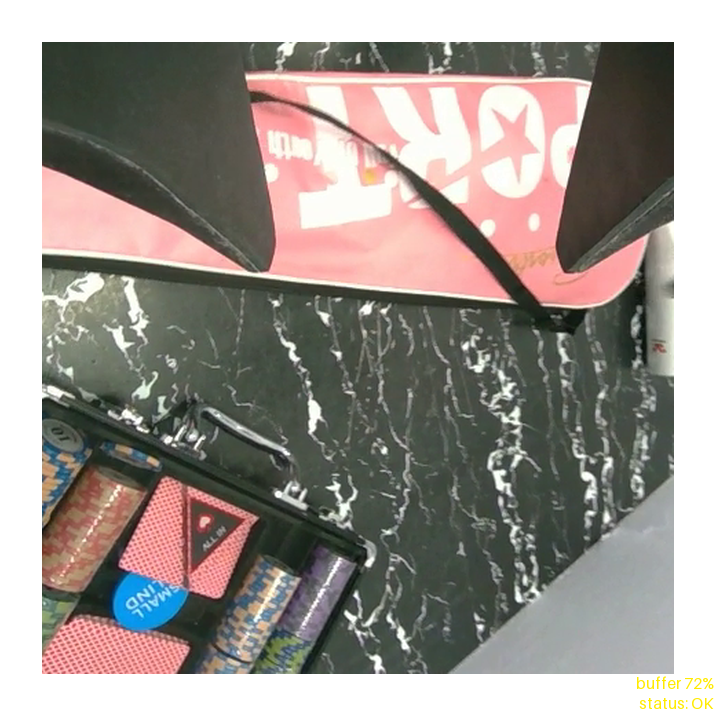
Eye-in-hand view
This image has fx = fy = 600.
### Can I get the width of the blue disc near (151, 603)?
Approx. 1.8 inches.

